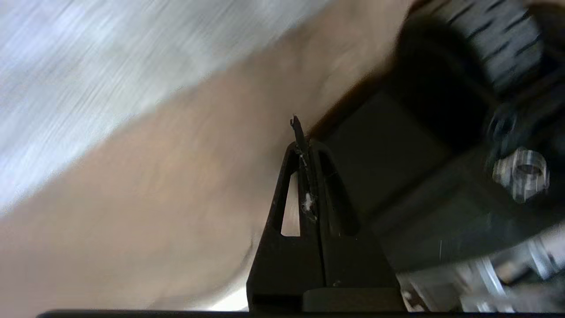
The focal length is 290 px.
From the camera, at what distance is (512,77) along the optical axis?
0.262 meters
